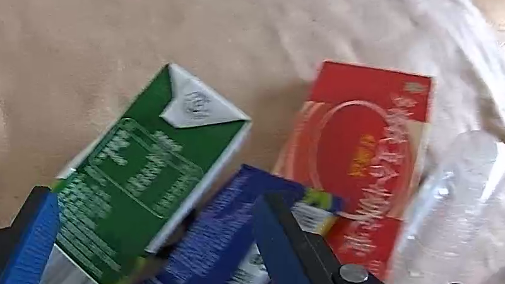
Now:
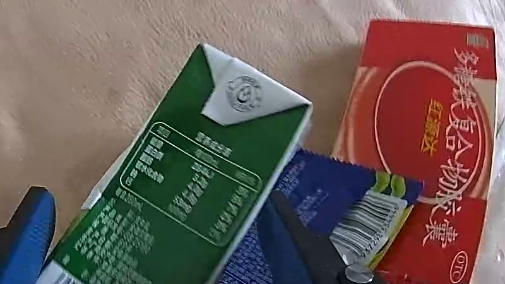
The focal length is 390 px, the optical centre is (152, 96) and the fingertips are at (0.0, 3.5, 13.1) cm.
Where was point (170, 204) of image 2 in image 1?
[127, 183]
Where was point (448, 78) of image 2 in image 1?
[382, 117]
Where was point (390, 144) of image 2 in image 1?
[324, 167]
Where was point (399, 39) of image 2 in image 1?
[346, 79]
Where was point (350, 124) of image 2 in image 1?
[291, 147]
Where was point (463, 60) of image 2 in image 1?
[399, 103]
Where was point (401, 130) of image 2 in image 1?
[335, 156]
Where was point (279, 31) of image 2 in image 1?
[241, 62]
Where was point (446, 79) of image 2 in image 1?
[380, 118]
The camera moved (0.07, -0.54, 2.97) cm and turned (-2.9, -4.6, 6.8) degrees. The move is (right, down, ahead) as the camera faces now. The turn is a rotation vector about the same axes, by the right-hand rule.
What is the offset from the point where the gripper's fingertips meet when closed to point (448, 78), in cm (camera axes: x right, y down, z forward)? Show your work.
Same point in image 1: (382, 117)
Lens distortion: too large to triangulate
Depth ~ 14.1 cm
Right of the camera ~ 13.6 cm
Down from the camera ~ -0.8 cm
Offset = (right, down, depth) - fingertips = (13.6, -0.8, 14.1) - (0.0, 3.5, 13.1) = (13.6, -4.3, 1.0) cm
Would the fingertips close on that exact spot? no
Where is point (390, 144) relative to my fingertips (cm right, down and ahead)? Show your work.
Same point in image 1: (324, 167)
Lens distortion: too large to triangulate
Depth ~ 14.2 cm
Right of the camera ~ 10.1 cm
Down from the camera ~ 2.0 cm
Offset = (right, down, depth) - fingertips = (10.1, 2.0, 14.2) - (0.0, 3.5, 13.1) = (10.1, -1.5, 1.1) cm
Would the fingertips close on that exact spot? no
